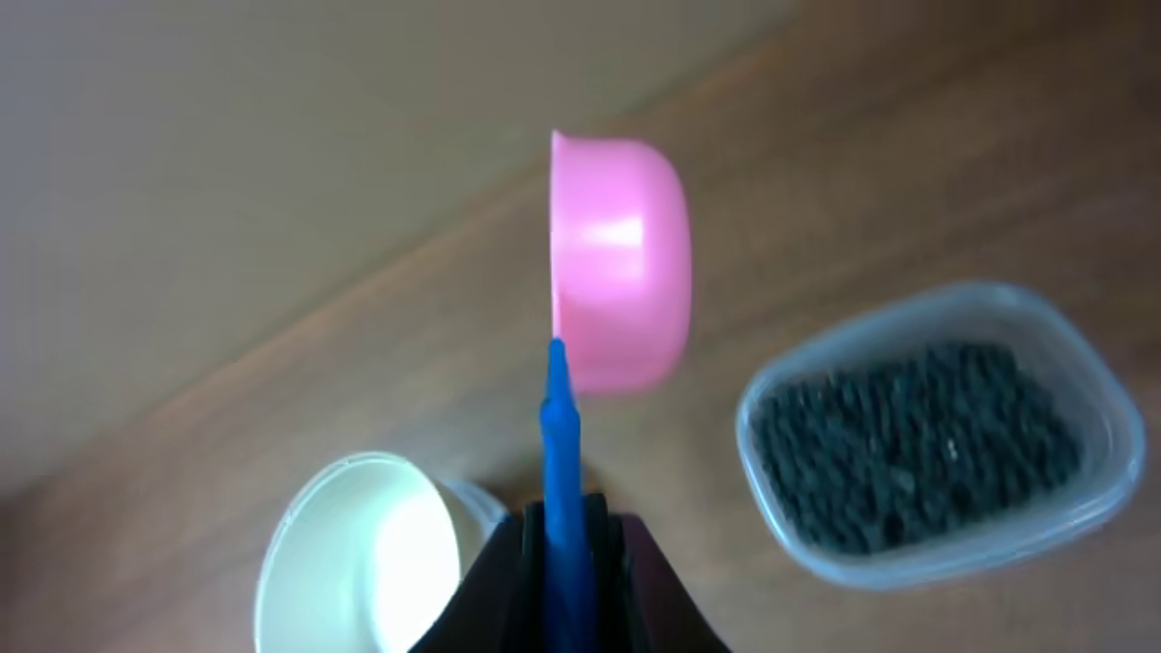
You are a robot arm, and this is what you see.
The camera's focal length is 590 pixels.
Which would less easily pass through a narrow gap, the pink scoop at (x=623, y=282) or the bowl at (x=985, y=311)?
the bowl
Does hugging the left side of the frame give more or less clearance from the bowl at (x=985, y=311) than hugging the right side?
more
